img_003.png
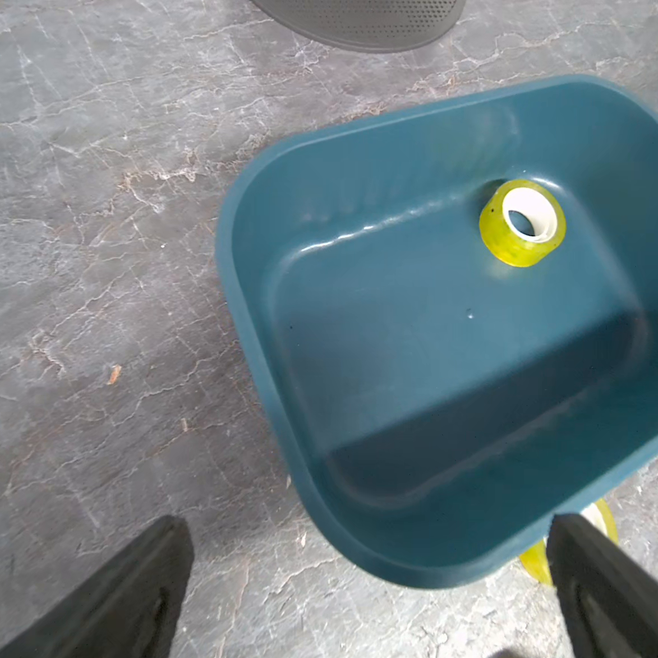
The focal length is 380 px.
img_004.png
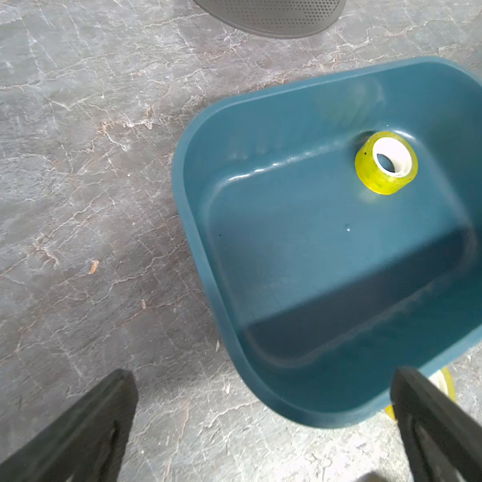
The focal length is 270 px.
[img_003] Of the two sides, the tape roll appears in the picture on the right.
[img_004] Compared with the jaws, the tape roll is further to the right in the image.
